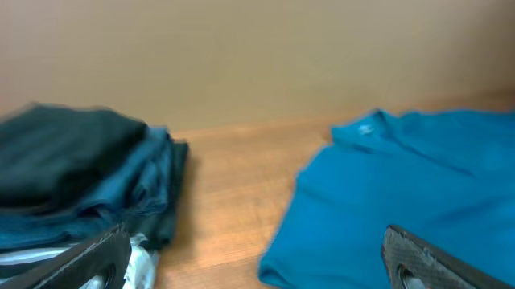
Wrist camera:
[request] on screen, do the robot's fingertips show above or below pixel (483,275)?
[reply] Above.
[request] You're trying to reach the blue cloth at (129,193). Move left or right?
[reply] Left.
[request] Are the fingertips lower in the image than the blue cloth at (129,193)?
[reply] Yes.
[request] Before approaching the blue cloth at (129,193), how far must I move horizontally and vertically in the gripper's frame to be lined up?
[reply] 14.6 centimeters to the left and 10.9 centimeters down.
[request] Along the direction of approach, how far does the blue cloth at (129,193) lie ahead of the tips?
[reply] About 17.1 centimeters.
